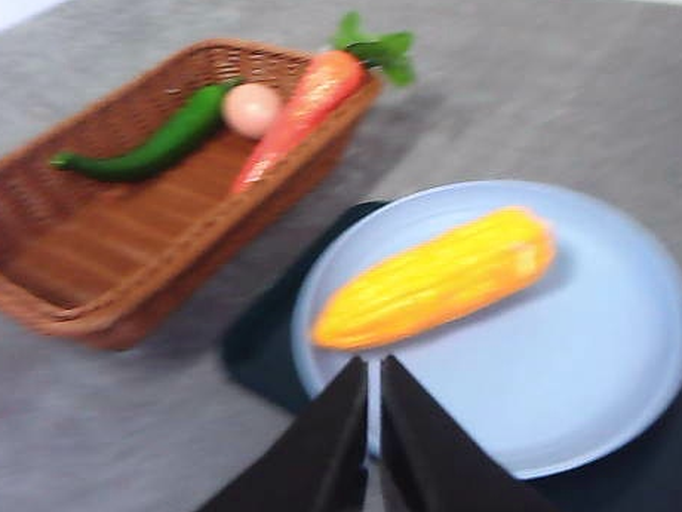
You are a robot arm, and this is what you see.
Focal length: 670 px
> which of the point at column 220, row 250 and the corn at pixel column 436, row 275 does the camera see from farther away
The point at column 220, row 250
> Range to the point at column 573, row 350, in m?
0.348 m
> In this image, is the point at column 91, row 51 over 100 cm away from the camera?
No
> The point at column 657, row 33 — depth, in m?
0.596 m
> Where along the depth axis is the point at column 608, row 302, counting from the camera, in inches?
14.3 in
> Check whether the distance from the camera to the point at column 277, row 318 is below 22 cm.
No
